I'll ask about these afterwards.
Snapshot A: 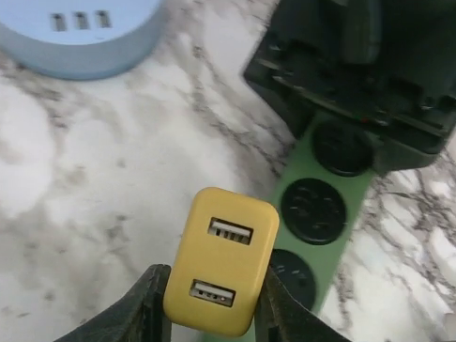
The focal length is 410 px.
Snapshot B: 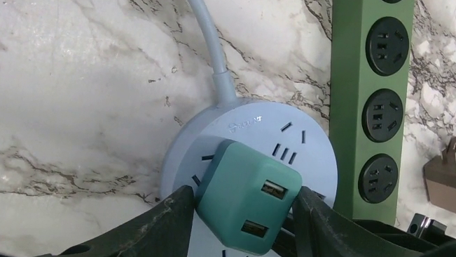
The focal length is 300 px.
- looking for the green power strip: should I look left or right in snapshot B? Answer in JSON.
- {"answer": "right"}
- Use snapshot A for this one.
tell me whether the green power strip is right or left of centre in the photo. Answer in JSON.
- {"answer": "right"}
